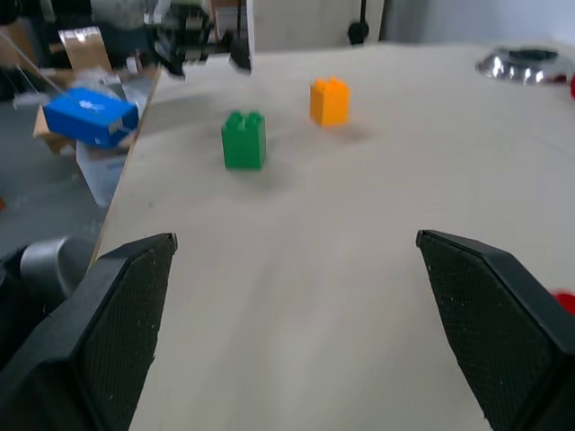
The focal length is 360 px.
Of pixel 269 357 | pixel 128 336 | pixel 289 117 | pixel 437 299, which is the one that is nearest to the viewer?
pixel 128 336

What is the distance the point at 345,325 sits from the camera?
0.183 metres

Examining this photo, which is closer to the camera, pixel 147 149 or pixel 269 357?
pixel 269 357

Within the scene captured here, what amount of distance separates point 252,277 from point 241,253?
0.074 ft

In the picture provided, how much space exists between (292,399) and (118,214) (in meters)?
0.192

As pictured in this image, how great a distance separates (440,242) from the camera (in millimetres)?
91

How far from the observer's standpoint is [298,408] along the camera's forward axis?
0.152 m

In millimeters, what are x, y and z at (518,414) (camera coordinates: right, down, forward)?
(43, 36, 63)

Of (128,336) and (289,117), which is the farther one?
(289,117)

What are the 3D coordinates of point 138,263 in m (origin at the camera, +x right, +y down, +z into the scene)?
(-0.031, 0.011, 0.076)

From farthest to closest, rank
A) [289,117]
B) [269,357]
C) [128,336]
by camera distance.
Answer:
[289,117]
[269,357]
[128,336]

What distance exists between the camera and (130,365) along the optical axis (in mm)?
69

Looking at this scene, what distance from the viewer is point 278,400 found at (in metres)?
0.155

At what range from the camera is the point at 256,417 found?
15.0 centimetres

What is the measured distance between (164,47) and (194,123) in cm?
8.4

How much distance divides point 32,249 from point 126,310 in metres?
0.374

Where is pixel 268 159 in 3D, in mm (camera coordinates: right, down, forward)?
(-14, -52, 337)

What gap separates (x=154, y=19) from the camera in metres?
0.358

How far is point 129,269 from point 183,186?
0.786 feet

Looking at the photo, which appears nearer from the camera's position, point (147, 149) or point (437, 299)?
point (437, 299)

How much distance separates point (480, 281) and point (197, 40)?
0.387 m

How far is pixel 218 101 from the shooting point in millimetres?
451

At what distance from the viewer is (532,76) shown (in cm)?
49.3
